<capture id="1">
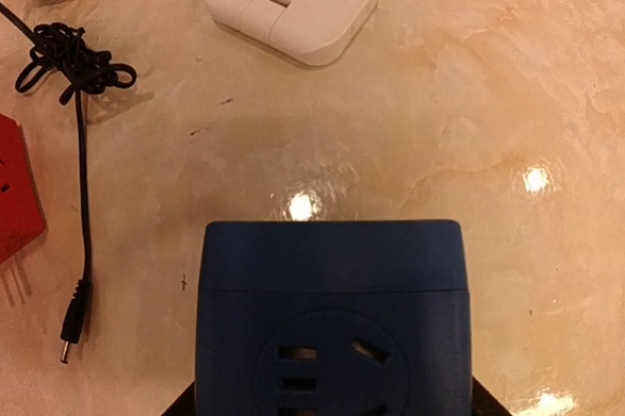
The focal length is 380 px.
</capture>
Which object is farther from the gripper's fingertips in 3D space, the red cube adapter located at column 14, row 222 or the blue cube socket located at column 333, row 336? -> red cube adapter
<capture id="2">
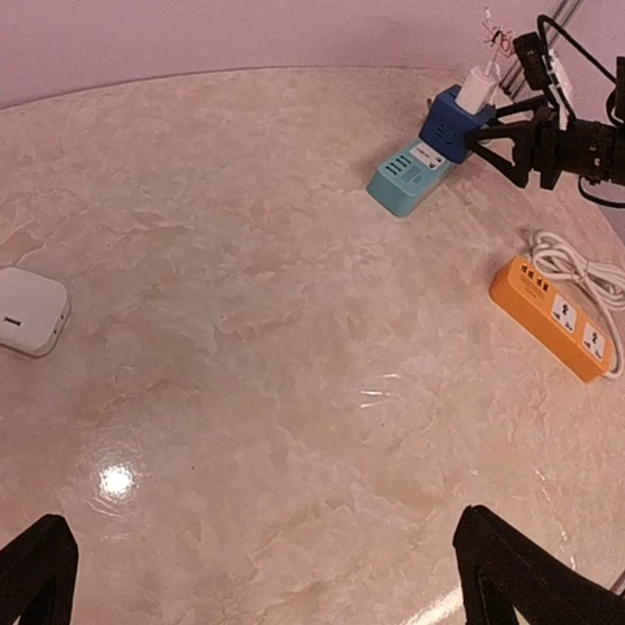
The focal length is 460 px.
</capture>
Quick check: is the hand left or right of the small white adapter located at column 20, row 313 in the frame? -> right
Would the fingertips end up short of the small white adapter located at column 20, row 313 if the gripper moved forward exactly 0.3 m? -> No.
